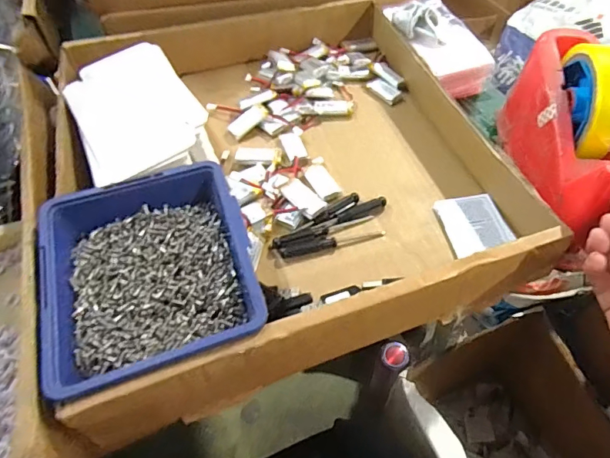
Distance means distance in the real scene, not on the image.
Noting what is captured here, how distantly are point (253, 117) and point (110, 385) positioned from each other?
28.1cm

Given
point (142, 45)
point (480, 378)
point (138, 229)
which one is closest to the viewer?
point (138, 229)

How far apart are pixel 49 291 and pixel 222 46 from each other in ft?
1.083

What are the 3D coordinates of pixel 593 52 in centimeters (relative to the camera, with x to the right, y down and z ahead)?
(22.7, -13.8, 31.7)

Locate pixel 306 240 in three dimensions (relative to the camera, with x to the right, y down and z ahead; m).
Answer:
(0.003, 0.009, 0.371)

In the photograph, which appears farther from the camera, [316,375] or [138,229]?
[316,375]

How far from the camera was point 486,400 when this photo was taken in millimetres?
924

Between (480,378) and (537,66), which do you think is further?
(480,378)

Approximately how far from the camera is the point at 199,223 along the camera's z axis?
1.128ft

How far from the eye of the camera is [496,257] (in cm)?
29.9

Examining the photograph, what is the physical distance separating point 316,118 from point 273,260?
17.2 centimetres

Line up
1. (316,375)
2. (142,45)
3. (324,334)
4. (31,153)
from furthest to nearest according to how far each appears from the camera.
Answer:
(316,375) → (142,45) → (31,153) → (324,334)

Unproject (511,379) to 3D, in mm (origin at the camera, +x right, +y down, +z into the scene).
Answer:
(432, 313, 901)

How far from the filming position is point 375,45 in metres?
0.533

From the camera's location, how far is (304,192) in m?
0.388

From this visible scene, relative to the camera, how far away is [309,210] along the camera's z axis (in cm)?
37.6

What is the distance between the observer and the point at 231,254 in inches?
12.66

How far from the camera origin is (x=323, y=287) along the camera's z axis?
0.353 m

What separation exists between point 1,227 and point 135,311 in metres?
0.144

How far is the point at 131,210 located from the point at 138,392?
0.134m

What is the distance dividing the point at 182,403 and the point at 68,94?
29.4 cm

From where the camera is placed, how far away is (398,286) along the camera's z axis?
0.291m

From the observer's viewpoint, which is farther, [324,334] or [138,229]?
[138,229]
